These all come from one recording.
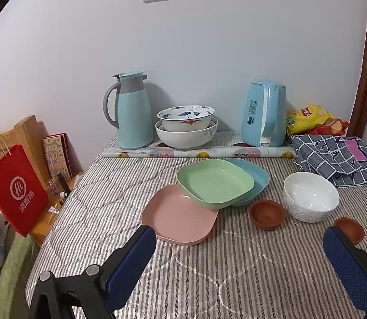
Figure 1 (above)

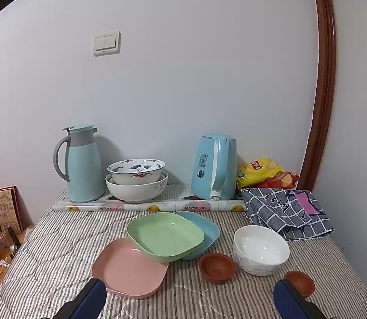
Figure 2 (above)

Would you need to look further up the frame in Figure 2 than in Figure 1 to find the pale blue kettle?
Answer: no
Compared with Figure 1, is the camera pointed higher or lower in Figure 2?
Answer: higher
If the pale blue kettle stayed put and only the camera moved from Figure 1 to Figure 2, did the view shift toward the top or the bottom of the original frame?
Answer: the top
